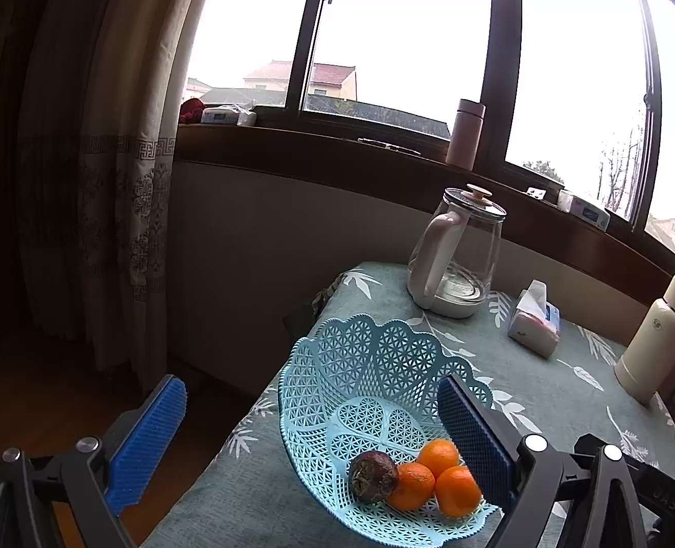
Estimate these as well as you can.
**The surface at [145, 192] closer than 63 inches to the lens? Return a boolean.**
true

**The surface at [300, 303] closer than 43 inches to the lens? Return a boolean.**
true

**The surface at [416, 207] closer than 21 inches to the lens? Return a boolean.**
false

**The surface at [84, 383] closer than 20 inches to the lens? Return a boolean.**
false

